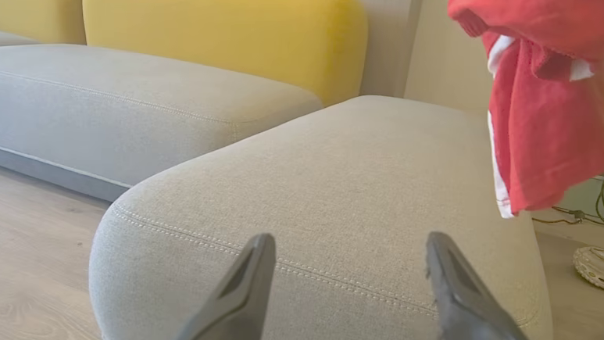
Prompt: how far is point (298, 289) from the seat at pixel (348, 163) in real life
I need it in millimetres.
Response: My estimate is 262 mm.

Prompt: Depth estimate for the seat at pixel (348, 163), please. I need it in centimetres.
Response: 60.9 cm.

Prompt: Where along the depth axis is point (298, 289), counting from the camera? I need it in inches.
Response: Close to 15.7 in.

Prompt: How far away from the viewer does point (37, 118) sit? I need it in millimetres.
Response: 1126 mm from the camera.

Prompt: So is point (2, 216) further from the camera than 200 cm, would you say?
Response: no

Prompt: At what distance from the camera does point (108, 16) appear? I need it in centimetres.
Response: 166.8 cm, roughly.

